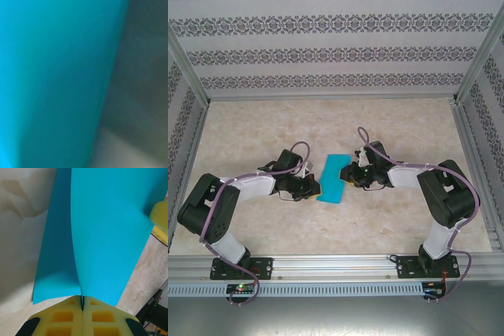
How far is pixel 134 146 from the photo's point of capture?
0.362ft

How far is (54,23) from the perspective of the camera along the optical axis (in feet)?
0.351

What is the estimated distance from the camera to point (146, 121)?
0.105 meters

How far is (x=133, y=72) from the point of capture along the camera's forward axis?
104 millimetres

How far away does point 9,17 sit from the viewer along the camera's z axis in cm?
11.9

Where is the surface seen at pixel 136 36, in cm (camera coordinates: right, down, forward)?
(1.5, -1.4, 10.0)

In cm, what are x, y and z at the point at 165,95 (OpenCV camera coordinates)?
(2.2, 0.3, 9.9)

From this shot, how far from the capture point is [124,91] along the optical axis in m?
0.108

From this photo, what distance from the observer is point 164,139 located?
0.337 ft

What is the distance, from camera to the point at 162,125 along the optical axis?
102 mm

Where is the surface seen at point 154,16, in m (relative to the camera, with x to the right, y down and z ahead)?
(0.019, -0.019, 0.095)

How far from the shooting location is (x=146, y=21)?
0.097 meters
